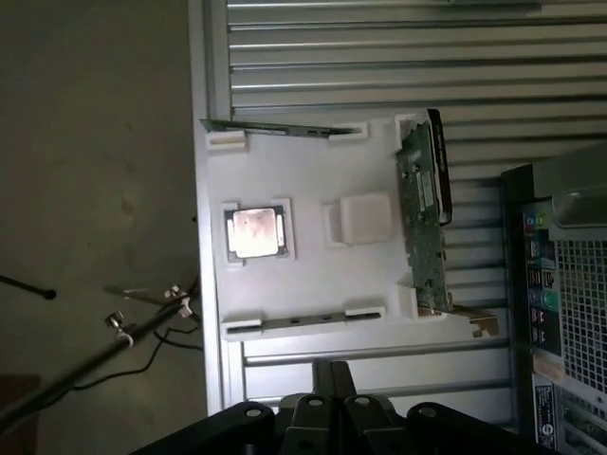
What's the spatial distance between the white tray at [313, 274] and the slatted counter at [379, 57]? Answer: approx. 221 millimetres
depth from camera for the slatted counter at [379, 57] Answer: approx. 362 millimetres
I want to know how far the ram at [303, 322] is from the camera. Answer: approx. 328 millimetres
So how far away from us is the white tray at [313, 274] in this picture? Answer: approx. 346 millimetres
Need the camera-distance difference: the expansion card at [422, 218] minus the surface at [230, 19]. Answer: approx. -58 millimetres
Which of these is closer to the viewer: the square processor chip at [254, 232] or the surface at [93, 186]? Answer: the square processor chip at [254, 232]
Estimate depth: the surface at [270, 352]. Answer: approx. 350 millimetres
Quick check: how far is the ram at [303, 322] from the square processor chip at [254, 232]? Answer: approx. 90 millimetres
